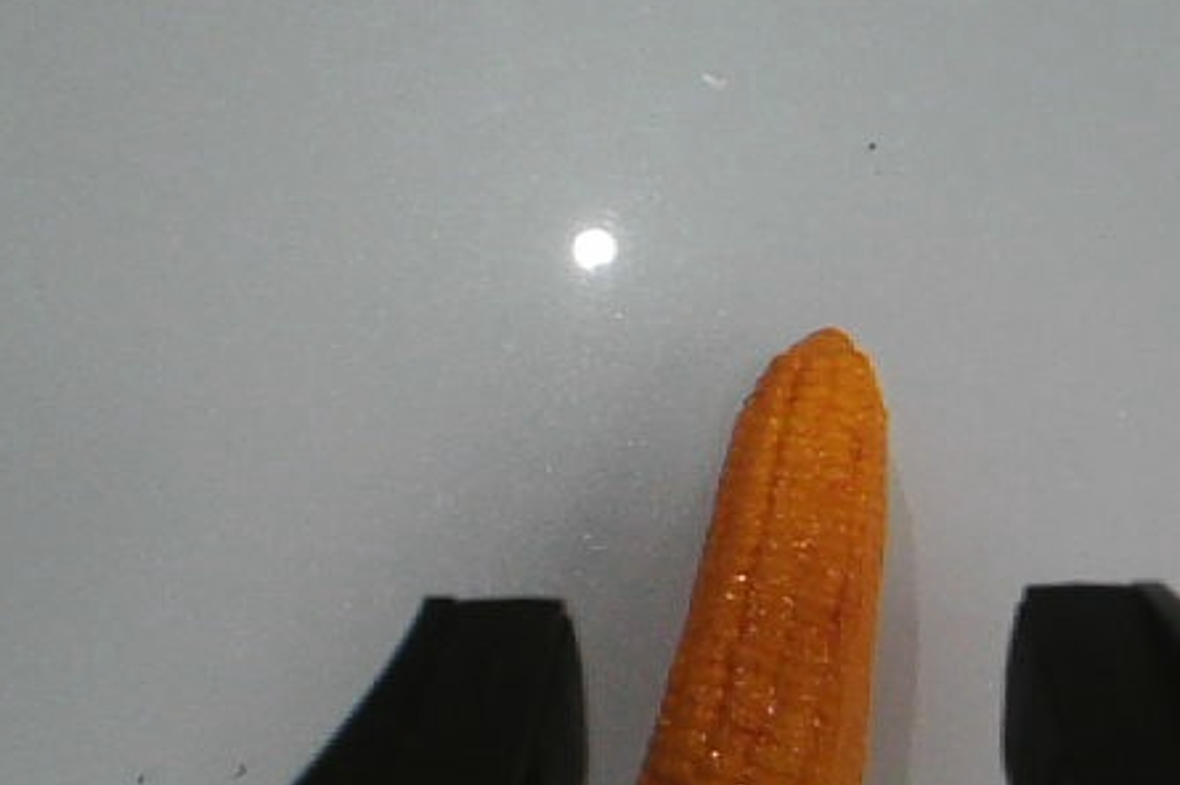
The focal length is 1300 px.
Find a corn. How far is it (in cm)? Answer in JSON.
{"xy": [757, 751], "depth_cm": 25.2}
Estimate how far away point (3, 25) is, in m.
0.413
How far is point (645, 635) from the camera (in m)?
0.321
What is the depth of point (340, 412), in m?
0.350
